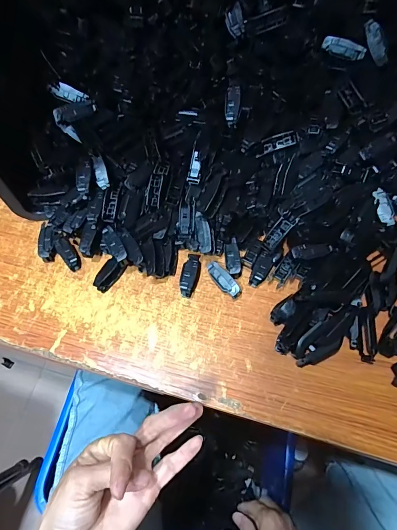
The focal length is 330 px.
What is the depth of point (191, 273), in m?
0.37
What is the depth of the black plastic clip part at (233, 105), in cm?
38.2
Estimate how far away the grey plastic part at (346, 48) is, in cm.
38.2
